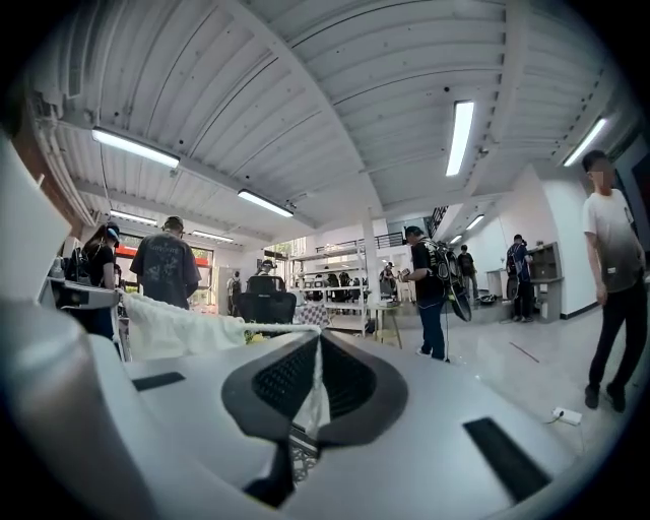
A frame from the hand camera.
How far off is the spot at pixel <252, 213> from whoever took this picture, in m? 3.447 metres
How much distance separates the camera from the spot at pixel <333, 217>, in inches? 156.2 inches
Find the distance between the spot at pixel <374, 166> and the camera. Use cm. 211.2 centimetres
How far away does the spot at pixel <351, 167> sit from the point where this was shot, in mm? 2192 millimetres
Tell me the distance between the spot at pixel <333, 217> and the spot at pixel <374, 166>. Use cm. 196.4 centimetres
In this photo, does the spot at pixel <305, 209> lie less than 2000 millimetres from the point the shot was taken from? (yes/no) no
